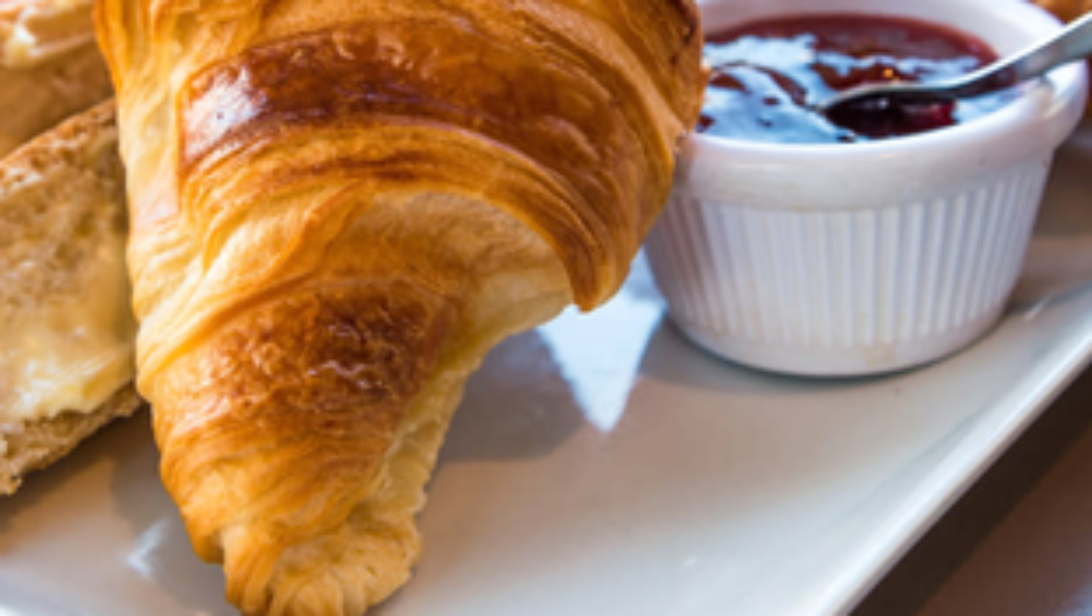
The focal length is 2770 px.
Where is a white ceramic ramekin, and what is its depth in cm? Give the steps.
Position in the image: (862, 201)
Edge pixels: (705, 348), (1058, 22)
Size in pixels = sqrt((1058 - 705)^2 + (348 - 22)^2) = 481 px
Physical size: about 7.0 cm
Depth = focal length * physical size / size in pixels = 2770 * 7.0 / 481 = 40.3 cm
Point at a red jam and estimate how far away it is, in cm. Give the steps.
Position in the image: (831, 64)
Edge pixels: (708, 85), (995, 57)
Size in pixels = sqrt((995 - 708)^2 + (85 - 57)^2) = 288 px
Physical size: about 4.5 cm
Depth = focal length * physical size / size in pixels = 2770 * 4.5 / 288 = 43.3 cm
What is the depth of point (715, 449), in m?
0.396
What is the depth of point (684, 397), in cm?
40.9
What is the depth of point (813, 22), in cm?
44.9
